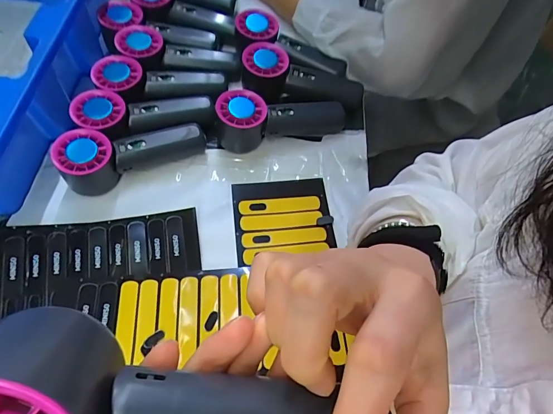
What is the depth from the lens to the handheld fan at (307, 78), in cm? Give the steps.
Opposite edges: (243, 52), (357, 108)
Physical span parallel to the image plane ≈ 17.0 cm
Apparent span = √((357 − 243)² + (108 − 52)²) = 127 px
Focal length ≈ 370 px
Distance from the camera = focal length × physical span / apparent span = 370 × 17.0 / 127 = 49.5 cm
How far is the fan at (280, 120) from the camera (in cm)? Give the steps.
Opposite edges: (217, 125), (342, 107)
Physical span parallel to the image plane ≈ 15.7 cm
Apparent span = √((342 − 217)² + (125 − 107)²) = 126 px
Distance from the camera = focal length × physical span / apparent span = 370 × 15.7 / 126 = 46.1 cm
